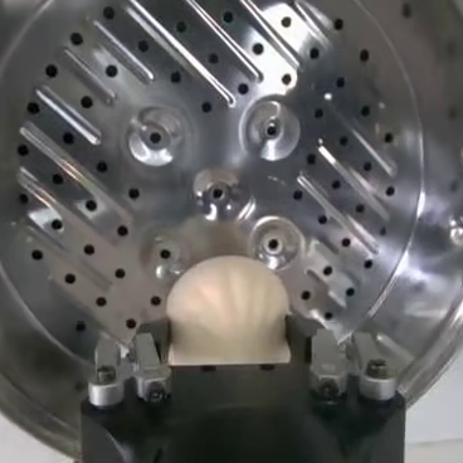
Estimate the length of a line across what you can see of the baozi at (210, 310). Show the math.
Actual size ≈ 7.0 cm
Edge pixels: (166, 311), (288, 309)
Apparent size = √((288 - 166)² + (311 - 309)²) = 122 px
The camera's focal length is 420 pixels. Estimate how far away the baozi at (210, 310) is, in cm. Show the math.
Depth = focal length · actual size / apparent size = 420 · 7.0 / 122 = 24.1 cm
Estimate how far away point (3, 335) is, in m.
0.232
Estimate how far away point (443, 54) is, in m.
0.223
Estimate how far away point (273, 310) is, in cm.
23.4
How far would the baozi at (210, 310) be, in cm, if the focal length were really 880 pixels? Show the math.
Depth = focal length · actual size / apparent size = 880 · 7.0 / 122 = 50.5 cm
